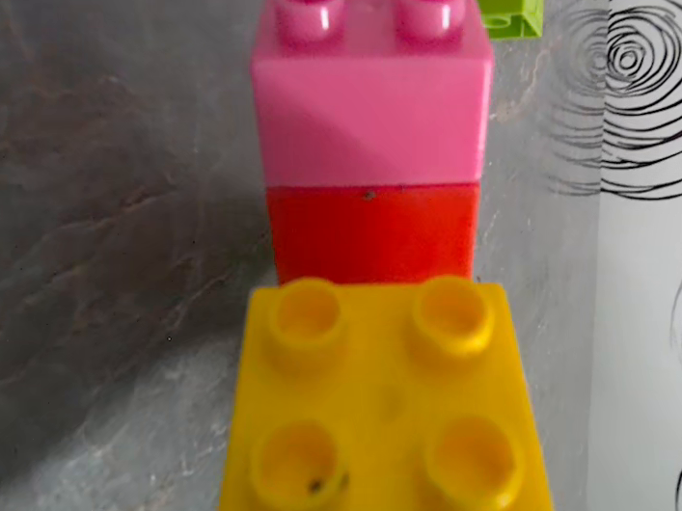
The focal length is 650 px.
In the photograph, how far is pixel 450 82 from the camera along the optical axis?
0.087m

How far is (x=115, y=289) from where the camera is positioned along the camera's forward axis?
11.4 centimetres

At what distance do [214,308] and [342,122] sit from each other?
0.061m

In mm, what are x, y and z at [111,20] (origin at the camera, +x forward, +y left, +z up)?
(104, 37, 36)

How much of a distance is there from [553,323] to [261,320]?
1.554 ft

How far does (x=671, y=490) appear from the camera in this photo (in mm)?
756

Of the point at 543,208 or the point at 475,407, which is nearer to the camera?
the point at 475,407

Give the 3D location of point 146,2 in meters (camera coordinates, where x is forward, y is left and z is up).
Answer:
(0.109, 0.033, 0.041)

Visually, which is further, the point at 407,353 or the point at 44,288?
the point at 44,288

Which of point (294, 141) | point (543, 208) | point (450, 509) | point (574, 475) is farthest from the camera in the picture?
point (574, 475)

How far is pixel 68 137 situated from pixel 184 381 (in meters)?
0.053

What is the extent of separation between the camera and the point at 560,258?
518 mm

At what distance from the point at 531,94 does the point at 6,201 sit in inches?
13.21

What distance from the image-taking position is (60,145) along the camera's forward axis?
0.100m

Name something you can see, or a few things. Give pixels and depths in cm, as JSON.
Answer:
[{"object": "yellow brick", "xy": [384, 482], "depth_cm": 7.1}, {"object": "red brick", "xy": [371, 231], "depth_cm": 10.2}, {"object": "pink brick", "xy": [371, 93], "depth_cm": 8.8}]

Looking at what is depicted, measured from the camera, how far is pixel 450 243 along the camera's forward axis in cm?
10.4

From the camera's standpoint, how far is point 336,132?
92 mm

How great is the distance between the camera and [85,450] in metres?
0.115
